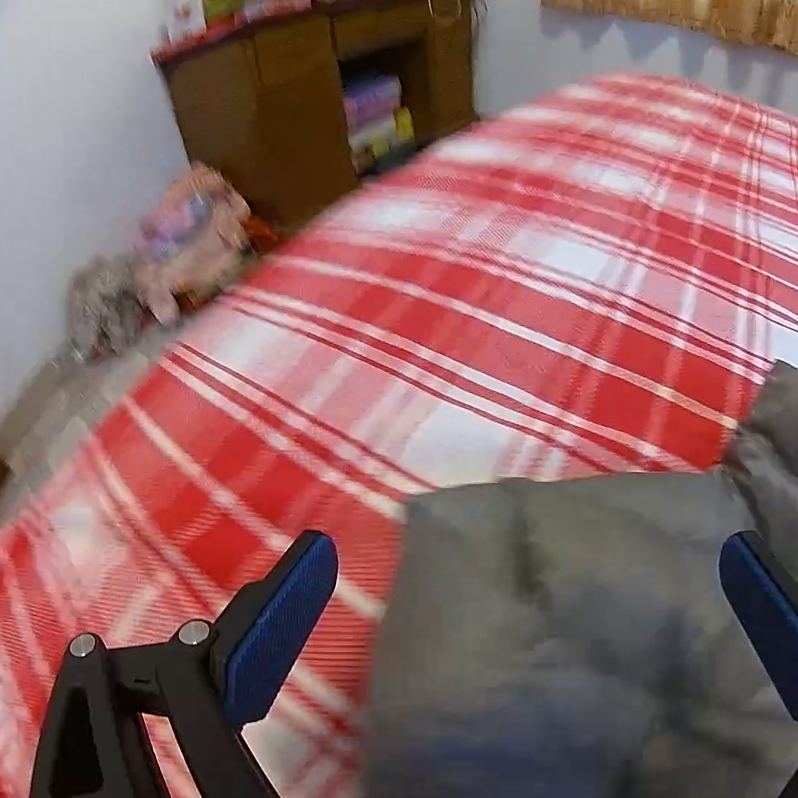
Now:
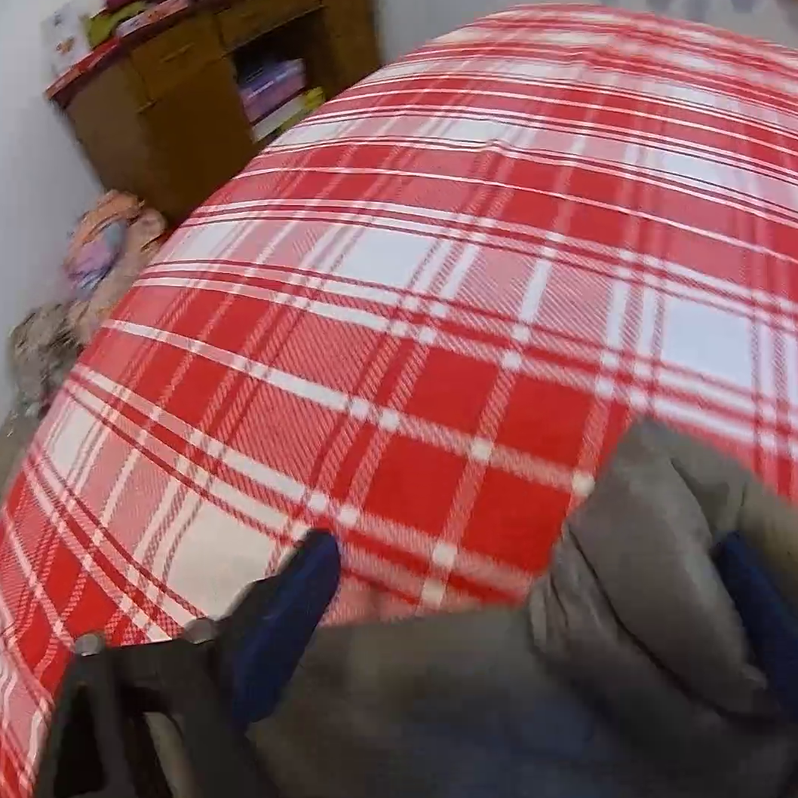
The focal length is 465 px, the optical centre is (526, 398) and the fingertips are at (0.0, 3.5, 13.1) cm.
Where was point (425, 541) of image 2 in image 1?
[633, 441]
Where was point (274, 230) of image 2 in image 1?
[469, 223]
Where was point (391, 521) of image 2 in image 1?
[607, 426]
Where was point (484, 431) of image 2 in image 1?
[665, 382]
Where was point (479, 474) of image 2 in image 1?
[665, 406]
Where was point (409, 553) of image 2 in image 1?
[623, 447]
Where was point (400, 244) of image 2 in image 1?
[587, 253]
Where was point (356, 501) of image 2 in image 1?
[579, 412]
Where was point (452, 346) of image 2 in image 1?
[638, 327]
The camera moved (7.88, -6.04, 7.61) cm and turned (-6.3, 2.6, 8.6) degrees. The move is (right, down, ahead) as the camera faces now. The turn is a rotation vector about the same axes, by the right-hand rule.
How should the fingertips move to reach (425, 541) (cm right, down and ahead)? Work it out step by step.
Match in image 1: (633, 441)
Lens distortion: small
Corrected for the turn = (633, 441) rotated by (6.3, -2.6, -8.6) degrees = (612, 375)
Parallax in x = 612 - 425 = 187 px
Pixels from centre = 612 - 526 = 86 px
Depth = (focal length · move right - pixels from centre · move ahead) / parallax = (465 · 7.88 - 86 · 7.61) / 187 = (3664.2 - 654.46) / 187 = 3009.74 / 187 = 16.1 cm
Right of the camera ≈ -3.7 cm
Down from the camera ≈ 5.2 cm
Offset = (right, down, depth) - fingertips = (-3.7, 5.2, 16.1) - (0.0, 3.5, 13.1) = (-3.7, 1.7, 3.0) cm
Between the fingers? no
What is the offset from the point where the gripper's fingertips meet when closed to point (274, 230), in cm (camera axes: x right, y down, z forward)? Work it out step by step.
Match in image 1: (469, 223)
Lens distortion: too large to triangulate
Depth ≈ 25.3 cm
Right of the camera ≈ -16.2 cm
Down from the camera ≈ -10.8 cm
Offset = (right, down, depth) - fingertips = (-16.2, -10.8, 25.3) - (0.0, 3.5, 13.1) = (-16.2, -14.3, 12.2) cm
Between the fingers? no
